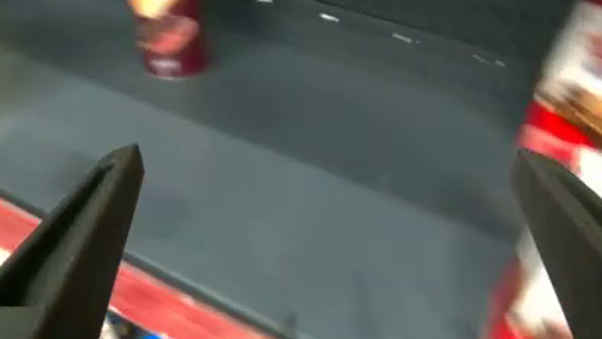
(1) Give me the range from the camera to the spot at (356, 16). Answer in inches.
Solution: 20.1in
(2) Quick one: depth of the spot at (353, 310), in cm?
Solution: 30.1cm
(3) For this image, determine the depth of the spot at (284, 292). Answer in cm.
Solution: 30.8cm
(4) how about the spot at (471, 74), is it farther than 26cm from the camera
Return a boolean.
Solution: true
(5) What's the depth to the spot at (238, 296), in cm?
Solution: 30.6cm
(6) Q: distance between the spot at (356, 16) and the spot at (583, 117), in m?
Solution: 0.240m
